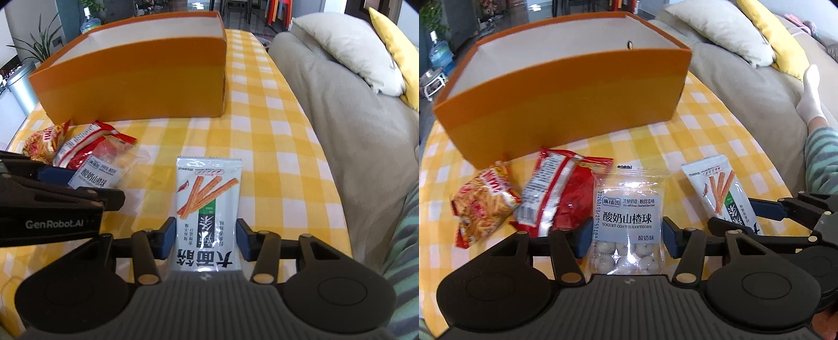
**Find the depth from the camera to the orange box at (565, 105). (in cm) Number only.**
18.8

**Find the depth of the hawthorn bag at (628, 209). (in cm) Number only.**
14.4

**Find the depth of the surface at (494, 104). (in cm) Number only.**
14.6

